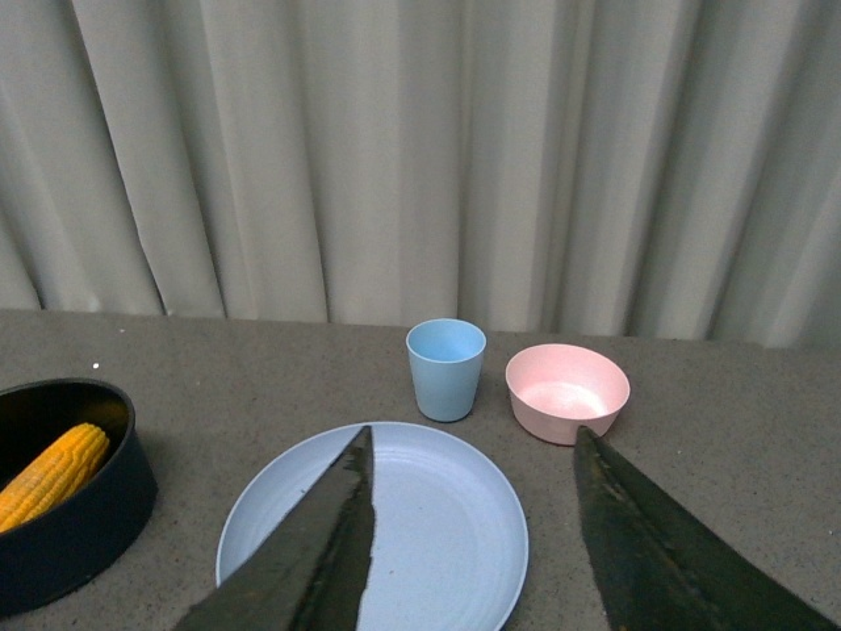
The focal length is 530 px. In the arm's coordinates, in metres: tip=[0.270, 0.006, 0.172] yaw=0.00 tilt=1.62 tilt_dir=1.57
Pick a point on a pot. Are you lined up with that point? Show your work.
Pot: at (79, 533)
Spot straight below the gripper: below the image
Gap right in the image: about -0.254 m
Gap up in the image: about 0.173 m
Image right, in the arm's axes = (cos(yaw), sin(yaw)) = (cos(0.00), sin(0.00)) = (1.000, 0.000)
Image up, in the arm's axes = (-sin(yaw), cos(yaw)) = (0.000, 1.000)
Move = gap right * image right + gap up * image up = -0.254 * (1.000, 0.000) + 0.173 * (0.000, 1.000) = (-0.254, 0.173) m
Goal = tip + move = (0.270, 0.006) + (-0.254, 0.173) = (0.016, 0.179) m
Length of the move = sqrt((-0.254)^2 + 0.173^2) = 0.307 m
Lined up (within 0.02 m)? 0.307 >= 0.02, so no
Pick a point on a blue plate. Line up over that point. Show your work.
Blue plate: at (422, 505)
Spot straight below the gripper: below the image
Gap right in the image: about -0.018 m
Gap up in the image: about 0.238 m
Image right, in the arm's axes = (cos(yaw), sin(yaw)) = (cos(0.00), sin(0.00)) = (1.000, 0.000)
Image up, in the arm's axes = (-sin(yaw), cos(yaw)) = (0.000, 1.000)
Move = gap right * image right + gap up * image up = -0.018 * (1.000, 0.000) + 0.238 * (0.000, 1.000) = (-0.018, 0.238) m
Goal = tip + move = (0.270, 0.006) + (-0.018, 0.238) = (0.252, 0.244) m
Length of the move = sqrt((-0.018)^2 + 0.238^2) = 0.239 m
Lined up already (within 0.02 m)? 0.239 >= 0.02, so no
